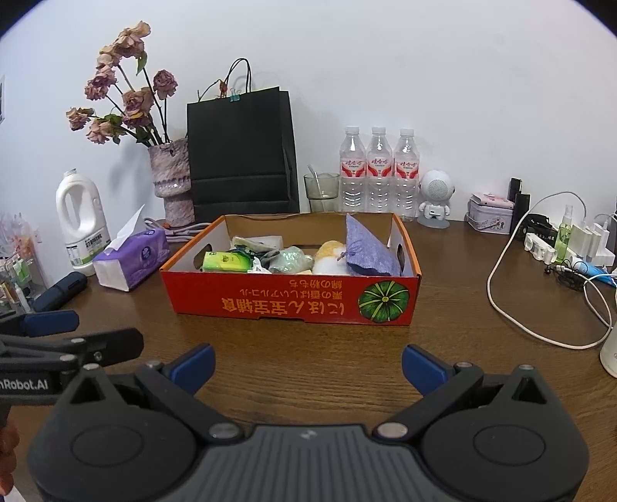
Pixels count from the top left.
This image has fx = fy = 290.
Compared with the surface at (343, 157), is the surface at (167, 299) closer to the camera? Reply YES or NO.
Answer:
YES
How do the surface at (389, 339) and the surface at (419, 78) compare, which is closer to the camera?
Answer:
The surface at (389, 339), by the look of it.
Quick one: depth of the surface at (314, 105)?
Answer:
Depth: 62 centimeters.
Distance of the surface at (151, 97) from the lens?
Answer:
50 centimeters or so.
How far back from the lens is the surface at (96, 306)?
Answer:
Roughly 41 centimeters from the viewpoint.
What is the distance between the surface at (167, 299) and the surface at (314, 105), measured point to point?
Answer:
It's about 55 centimeters.
